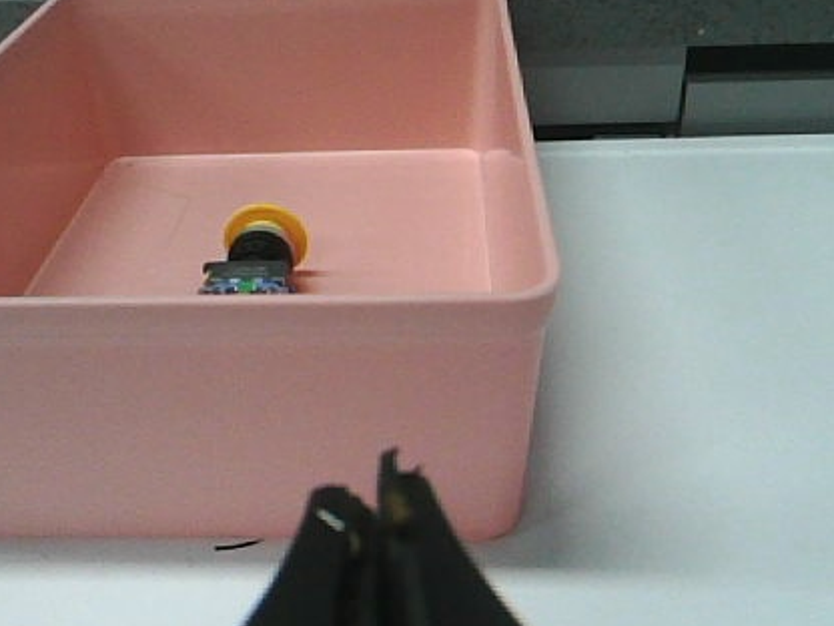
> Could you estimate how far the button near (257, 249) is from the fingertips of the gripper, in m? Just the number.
0.32
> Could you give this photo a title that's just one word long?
Contained
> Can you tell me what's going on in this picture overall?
A pink open-topped bin sits on a white surface, and inside it is a small device with a round yellow-orange top and a dark body. The dark tips of a gripper reach in from the bottom edge, in front of the bin. Some grey and black shapes are visible in the background.
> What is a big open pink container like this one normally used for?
Storing or holding things
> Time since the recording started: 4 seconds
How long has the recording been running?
The recording has been running for 4 seconds.
